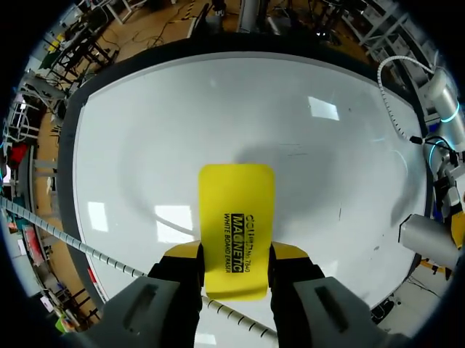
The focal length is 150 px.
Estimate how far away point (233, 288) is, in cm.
8.9
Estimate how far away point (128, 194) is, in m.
0.168
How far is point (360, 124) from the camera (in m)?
0.171
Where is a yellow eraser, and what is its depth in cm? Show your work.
Location: (236, 192)
Opposite edges: (200, 232), (271, 232)
Span in the image = 271 - 200 = 71 px
Real span ≈ 4.4 cm
Depth = focal length * real span / span in the image = 150 * 4.4 / 71 = 9.3 cm
